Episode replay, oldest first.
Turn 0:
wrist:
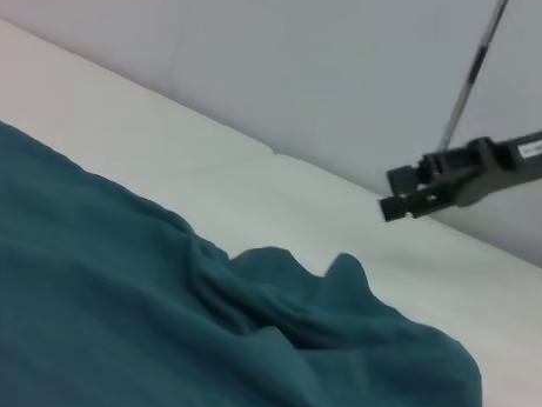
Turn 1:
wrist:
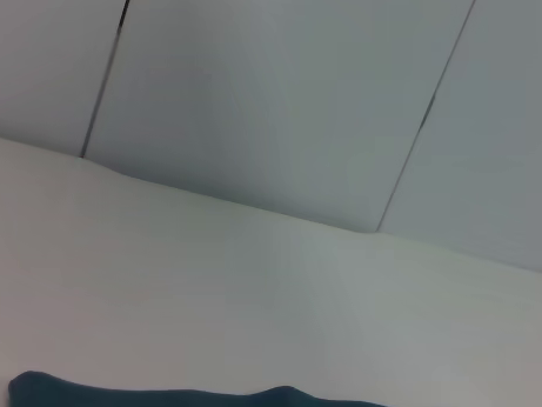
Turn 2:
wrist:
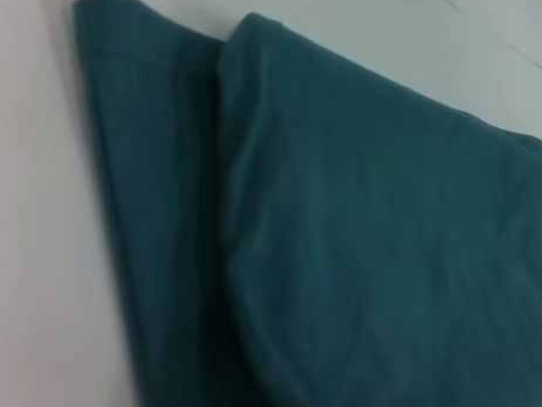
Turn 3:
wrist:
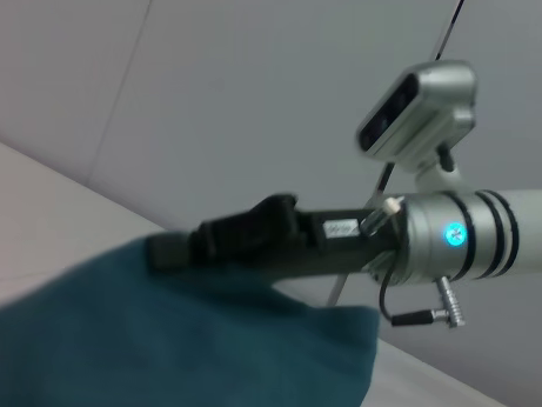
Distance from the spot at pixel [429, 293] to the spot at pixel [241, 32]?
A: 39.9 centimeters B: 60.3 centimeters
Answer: A
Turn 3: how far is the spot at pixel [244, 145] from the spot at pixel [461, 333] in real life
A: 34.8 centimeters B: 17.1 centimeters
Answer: A
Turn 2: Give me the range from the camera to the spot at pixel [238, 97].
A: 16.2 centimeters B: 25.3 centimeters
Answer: B
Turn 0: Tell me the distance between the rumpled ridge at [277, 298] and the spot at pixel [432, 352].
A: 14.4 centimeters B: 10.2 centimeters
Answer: B
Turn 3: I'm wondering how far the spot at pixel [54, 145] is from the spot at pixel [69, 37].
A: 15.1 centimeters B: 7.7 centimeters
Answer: A
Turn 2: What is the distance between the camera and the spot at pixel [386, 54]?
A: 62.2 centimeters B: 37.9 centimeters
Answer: B
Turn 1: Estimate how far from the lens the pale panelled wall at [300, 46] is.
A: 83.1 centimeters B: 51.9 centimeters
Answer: A
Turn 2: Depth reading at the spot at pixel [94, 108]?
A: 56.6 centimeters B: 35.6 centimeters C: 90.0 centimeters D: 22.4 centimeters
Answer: D
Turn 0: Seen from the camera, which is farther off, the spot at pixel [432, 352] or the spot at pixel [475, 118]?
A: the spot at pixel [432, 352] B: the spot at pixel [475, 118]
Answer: B
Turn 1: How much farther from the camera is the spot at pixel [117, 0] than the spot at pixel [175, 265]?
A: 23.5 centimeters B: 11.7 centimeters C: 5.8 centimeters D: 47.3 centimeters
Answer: B
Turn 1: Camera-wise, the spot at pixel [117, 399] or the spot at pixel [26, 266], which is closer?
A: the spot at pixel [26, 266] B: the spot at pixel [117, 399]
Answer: B
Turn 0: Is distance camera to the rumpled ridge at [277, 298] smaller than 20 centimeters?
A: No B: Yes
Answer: A
